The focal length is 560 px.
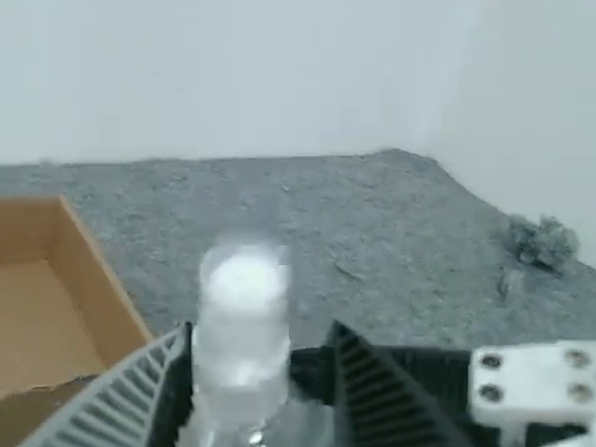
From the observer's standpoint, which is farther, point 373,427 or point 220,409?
point 220,409

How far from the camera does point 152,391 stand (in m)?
0.102

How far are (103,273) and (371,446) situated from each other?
0.843 feet

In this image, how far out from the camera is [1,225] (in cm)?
35.0

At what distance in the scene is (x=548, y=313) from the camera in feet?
1.681

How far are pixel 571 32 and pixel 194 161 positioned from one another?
415 millimetres

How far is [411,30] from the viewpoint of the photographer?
69.6cm

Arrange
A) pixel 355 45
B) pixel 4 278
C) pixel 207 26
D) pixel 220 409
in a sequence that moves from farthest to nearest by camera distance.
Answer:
1. pixel 355 45
2. pixel 207 26
3. pixel 4 278
4. pixel 220 409

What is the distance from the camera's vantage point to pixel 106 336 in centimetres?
31.2

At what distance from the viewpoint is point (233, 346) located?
127 mm

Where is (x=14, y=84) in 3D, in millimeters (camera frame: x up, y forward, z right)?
(114, 451, -232)

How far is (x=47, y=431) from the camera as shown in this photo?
86 millimetres

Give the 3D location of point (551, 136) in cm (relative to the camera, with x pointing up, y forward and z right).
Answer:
(9.6, 65.5, 28.1)

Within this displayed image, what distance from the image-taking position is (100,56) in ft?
1.583

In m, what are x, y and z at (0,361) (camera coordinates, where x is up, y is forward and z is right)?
(-0.075, 0.292, -0.162)

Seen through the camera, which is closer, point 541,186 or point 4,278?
point 4,278

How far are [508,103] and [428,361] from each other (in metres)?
0.605

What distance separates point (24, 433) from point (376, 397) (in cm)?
21.8

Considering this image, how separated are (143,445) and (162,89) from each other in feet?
1.602

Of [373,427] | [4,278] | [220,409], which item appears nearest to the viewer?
[373,427]

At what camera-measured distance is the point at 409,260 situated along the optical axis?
20.47 inches

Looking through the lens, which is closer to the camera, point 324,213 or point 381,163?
point 324,213

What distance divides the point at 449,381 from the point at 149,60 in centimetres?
44.7
